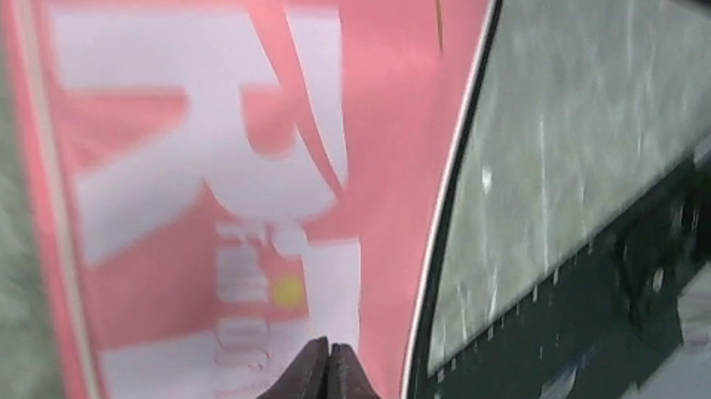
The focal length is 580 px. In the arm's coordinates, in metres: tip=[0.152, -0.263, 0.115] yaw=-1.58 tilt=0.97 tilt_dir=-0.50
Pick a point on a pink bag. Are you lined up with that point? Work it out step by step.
Pink bag: pixel (241, 95)
Spot straight below the gripper: (213, 319)
Offset right in the image ≈ 0.010 m
Offset up in the image ≈ 0.083 m
Image right, in the arm's axes = (cos(yaw), sin(yaw)) = (cos(-1.58), sin(-1.58)) = (-0.009, -1.000)
Image up, in the arm's axes = (-sin(yaw), cos(yaw)) = (1.000, -0.009)
Move = offset right × image right + offset up × image up = 0.010 × (-0.009, -1.000) + 0.083 × (1.000, -0.009) = (0.083, -0.011) m
New position = tip + move = (0.152, -0.263) + (0.083, -0.011) = (0.235, -0.274) m
Distance to move = √(0.083² + (-0.011)²) = 0.084 m
Lined up (within 0.02 m)? 0.084 ≥ 0.02, so no
